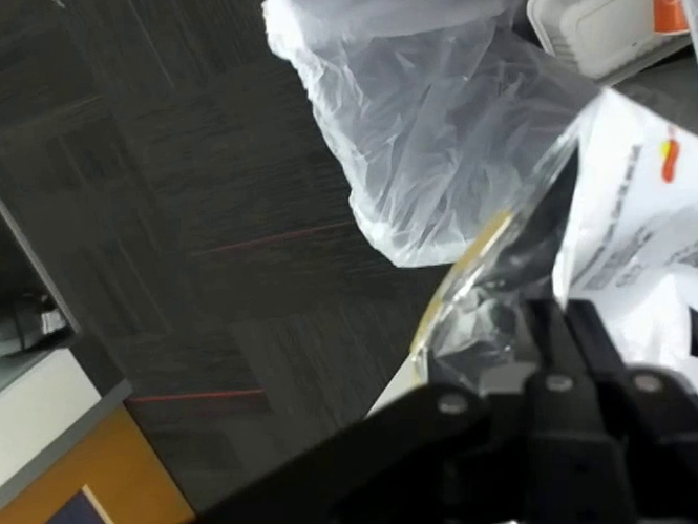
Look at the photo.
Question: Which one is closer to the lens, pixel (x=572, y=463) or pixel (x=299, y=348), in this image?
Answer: pixel (x=572, y=463)

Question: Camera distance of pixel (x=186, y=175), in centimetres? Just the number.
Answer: 206

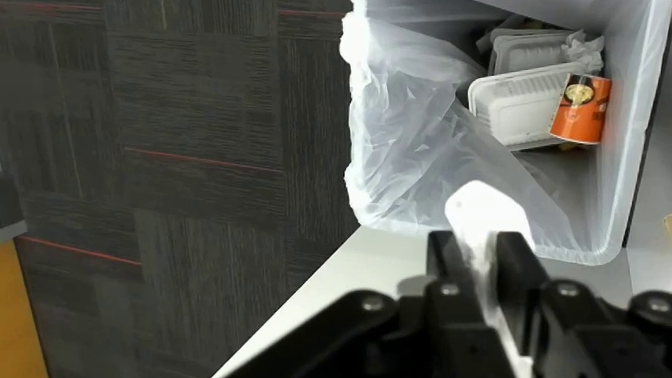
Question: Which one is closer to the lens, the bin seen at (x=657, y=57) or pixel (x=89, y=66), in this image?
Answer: bin seen at (x=657, y=57)

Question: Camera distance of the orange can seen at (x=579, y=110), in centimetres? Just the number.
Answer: 92

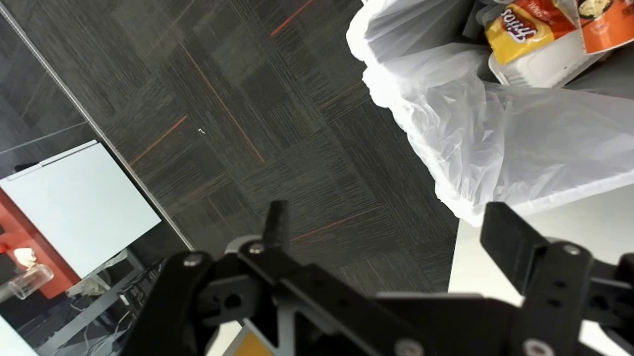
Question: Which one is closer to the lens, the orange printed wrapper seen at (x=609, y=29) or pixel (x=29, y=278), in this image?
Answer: orange printed wrapper seen at (x=609, y=29)

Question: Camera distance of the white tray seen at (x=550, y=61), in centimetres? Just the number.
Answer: 73

